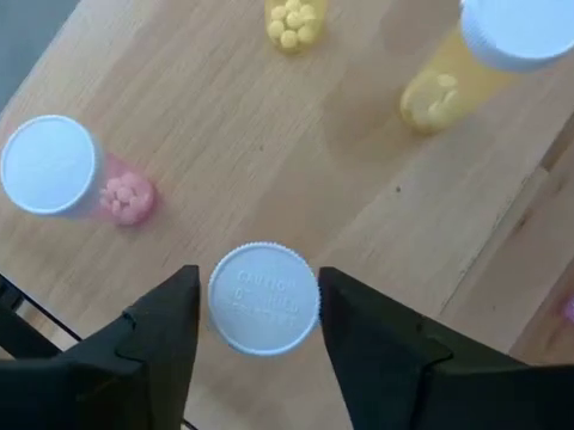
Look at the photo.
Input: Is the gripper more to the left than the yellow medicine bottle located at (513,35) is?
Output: yes
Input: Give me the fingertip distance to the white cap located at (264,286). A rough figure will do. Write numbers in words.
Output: two centimetres
